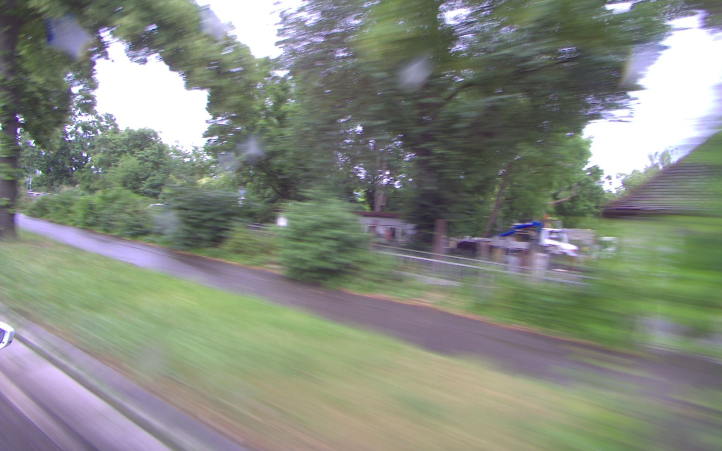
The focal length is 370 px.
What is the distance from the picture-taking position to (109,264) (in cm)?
694

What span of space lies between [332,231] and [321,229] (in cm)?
26

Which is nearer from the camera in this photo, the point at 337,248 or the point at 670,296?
the point at 670,296

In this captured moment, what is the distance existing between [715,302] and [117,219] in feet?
50.4

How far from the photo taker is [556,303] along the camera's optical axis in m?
6.18

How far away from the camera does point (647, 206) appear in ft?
37.7

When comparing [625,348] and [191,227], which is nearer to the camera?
[625,348]

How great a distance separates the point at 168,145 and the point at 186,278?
4484 cm

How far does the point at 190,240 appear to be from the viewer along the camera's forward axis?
1084 cm

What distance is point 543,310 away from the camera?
6.26m

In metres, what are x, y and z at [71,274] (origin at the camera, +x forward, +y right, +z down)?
(5.87, -4.60, 0.59)

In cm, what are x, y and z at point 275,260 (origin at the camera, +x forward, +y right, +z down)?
(823, -194, 53)

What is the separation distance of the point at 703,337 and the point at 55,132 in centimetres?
2099

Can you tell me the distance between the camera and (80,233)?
41.7 ft

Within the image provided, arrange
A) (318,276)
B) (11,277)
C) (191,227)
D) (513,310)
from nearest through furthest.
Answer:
(11,277) < (513,310) < (318,276) < (191,227)

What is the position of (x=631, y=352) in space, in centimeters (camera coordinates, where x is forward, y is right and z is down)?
(544, 395, 165)

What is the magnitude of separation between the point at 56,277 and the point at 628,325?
850cm

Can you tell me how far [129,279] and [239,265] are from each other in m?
3.58

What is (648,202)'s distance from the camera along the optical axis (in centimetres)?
1165

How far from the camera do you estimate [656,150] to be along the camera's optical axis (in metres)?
2.07

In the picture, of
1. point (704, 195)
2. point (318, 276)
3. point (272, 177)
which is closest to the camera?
point (704, 195)

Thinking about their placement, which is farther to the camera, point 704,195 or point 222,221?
point 222,221

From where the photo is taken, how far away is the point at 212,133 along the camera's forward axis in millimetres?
23872
